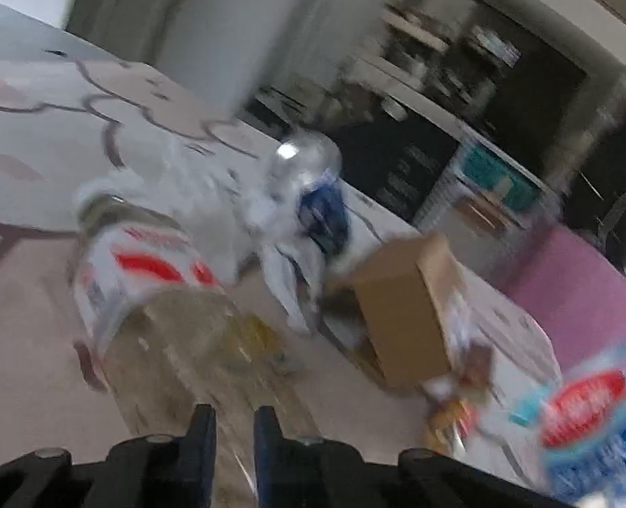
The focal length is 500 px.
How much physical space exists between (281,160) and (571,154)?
1879mm

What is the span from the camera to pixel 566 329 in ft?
6.031

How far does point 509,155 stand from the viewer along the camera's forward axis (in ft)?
6.395

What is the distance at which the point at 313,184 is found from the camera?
0.359 metres

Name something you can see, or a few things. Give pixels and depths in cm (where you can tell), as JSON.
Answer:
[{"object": "blue can", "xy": [318, 208], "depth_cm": 37.0}, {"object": "crumpled white bag", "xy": [211, 188], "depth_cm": 34.7}, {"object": "clear plastic bottle", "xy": [170, 322]}, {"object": "open cardboard box", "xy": [406, 315], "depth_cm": 31.6}]

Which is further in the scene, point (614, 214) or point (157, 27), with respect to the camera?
point (157, 27)

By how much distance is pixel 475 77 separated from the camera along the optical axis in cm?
204.8

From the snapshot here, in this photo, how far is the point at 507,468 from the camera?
1.108 ft

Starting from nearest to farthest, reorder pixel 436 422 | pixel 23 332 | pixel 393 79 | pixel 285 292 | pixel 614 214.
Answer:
pixel 23 332 → pixel 436 422 → pixel 285 292 → pixel 614 214 → pixel 393 79

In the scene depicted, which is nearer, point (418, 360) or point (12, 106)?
point (418, 360)

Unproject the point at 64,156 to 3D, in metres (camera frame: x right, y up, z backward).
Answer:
(-0.206, 0.087, -0.380)

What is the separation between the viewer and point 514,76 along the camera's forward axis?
2.196 m

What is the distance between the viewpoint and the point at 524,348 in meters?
0.555

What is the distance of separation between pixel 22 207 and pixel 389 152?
1.984 m

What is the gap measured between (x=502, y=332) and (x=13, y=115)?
56.9 cm

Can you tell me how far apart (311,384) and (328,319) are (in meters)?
0.081

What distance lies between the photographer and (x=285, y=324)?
0.342 m

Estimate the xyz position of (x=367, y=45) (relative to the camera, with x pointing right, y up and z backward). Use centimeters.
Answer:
(26.1, 92.0, -207.9)
